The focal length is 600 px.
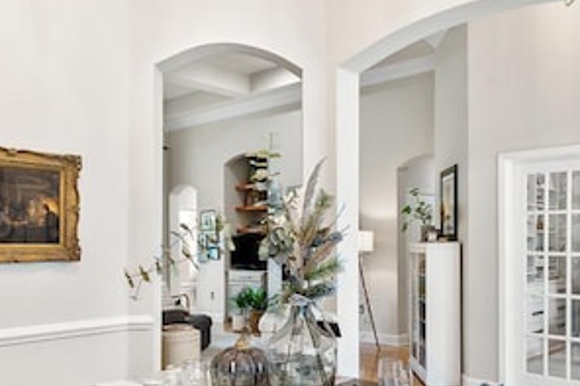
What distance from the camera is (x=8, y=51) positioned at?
331 centimetres

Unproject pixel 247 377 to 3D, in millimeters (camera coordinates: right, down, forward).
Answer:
(-150, 681, 2181)

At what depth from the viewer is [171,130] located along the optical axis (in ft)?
34.9

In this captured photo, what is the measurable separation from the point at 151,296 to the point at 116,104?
1165mm

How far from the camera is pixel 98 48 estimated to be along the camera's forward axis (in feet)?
12.0

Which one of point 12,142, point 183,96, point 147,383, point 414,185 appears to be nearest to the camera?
point 147,383

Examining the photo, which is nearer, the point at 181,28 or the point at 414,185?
the point at 181,28

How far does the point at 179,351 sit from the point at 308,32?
2.33m

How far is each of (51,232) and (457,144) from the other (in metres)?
3.68

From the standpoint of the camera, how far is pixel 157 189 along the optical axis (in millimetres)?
3822

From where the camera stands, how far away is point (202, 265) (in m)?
9.94

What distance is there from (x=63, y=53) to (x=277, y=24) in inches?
49.5

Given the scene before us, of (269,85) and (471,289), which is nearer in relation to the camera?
(471,289)

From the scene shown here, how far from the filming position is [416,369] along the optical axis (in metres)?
6.07

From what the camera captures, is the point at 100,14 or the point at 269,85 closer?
the point at 100,14

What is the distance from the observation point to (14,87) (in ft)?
10.9

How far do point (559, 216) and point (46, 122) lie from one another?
3869mm

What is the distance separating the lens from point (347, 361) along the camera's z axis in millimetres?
3751

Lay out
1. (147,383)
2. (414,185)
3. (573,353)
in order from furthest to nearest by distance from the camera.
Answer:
1. (414,185)
2. (573,353)
3. (147,383)

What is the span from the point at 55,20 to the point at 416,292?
434cm

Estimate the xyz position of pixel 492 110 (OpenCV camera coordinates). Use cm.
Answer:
(176, -70, 510)

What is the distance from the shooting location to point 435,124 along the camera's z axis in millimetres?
6170

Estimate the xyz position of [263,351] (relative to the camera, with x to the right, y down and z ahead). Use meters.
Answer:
(-0.09, 0.58, 2.17)
